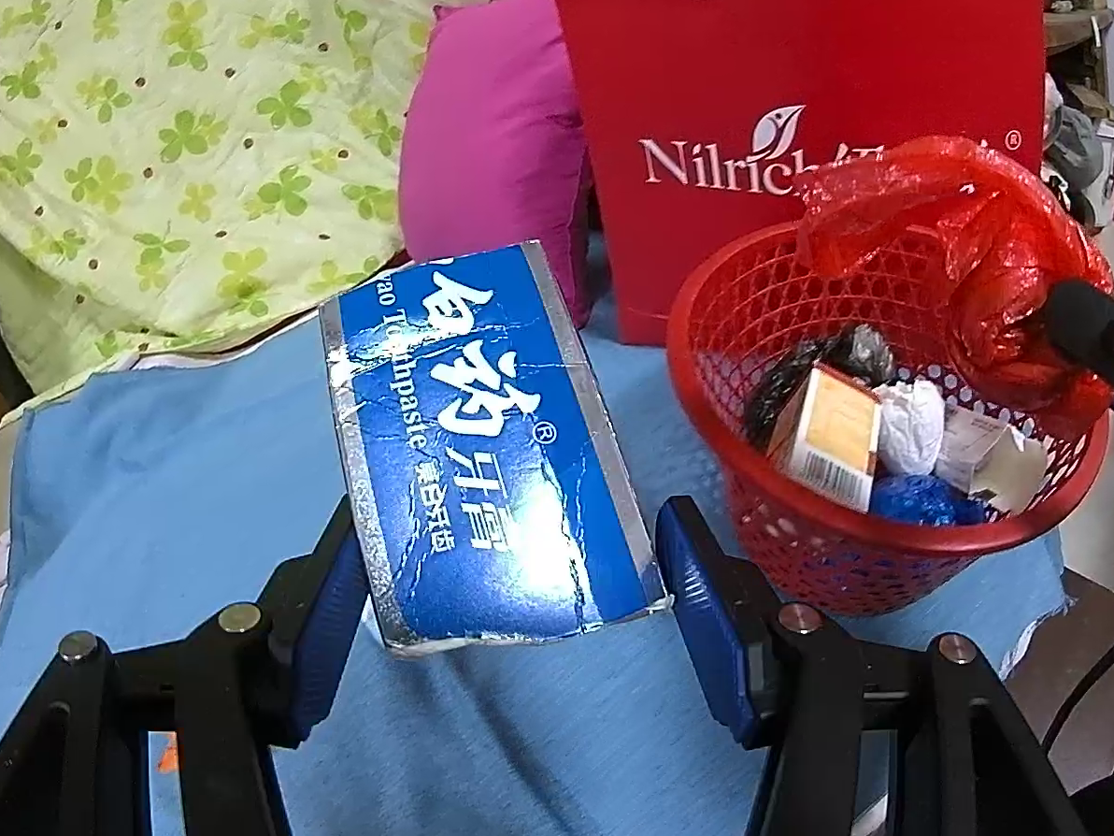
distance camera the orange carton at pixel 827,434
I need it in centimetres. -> 24.8cm
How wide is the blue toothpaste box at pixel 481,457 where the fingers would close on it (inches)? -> 2.1in
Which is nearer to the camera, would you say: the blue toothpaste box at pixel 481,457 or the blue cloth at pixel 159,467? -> the blue toothpaste box
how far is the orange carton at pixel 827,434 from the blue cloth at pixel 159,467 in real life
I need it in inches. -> 26.4in
